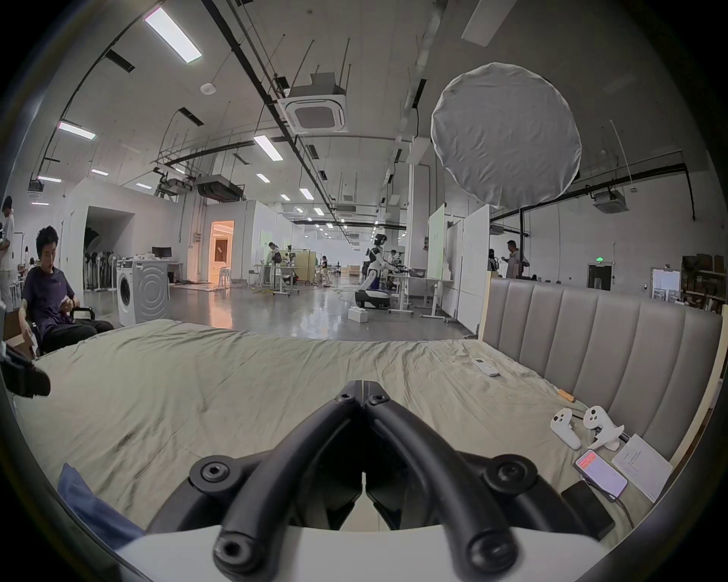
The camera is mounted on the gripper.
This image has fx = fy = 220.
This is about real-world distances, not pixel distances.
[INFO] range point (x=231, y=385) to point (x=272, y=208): 27 ft
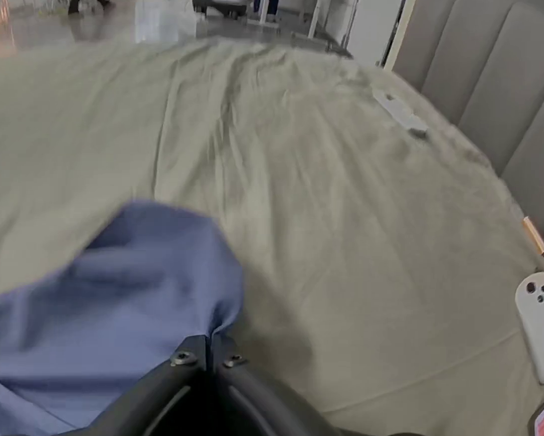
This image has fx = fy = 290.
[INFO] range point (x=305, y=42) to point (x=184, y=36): 5 ft
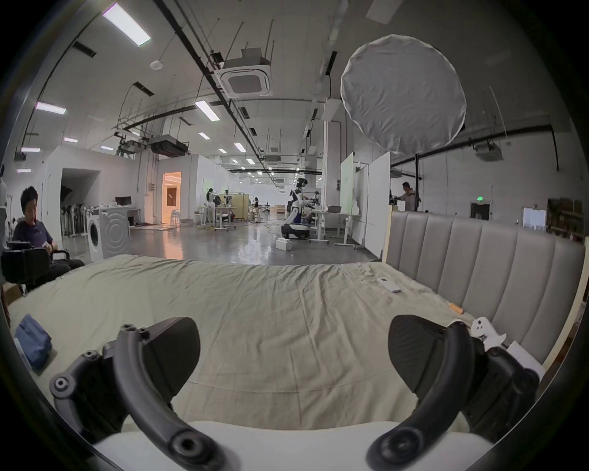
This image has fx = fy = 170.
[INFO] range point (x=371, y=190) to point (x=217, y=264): 10 ft
